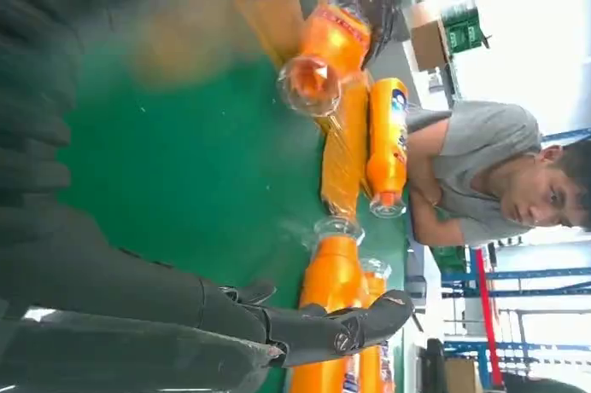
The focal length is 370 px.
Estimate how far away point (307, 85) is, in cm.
43.1
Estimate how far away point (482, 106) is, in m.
0.880
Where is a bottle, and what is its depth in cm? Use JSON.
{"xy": [384, 168], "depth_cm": 64.9}
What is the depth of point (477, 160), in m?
0.870
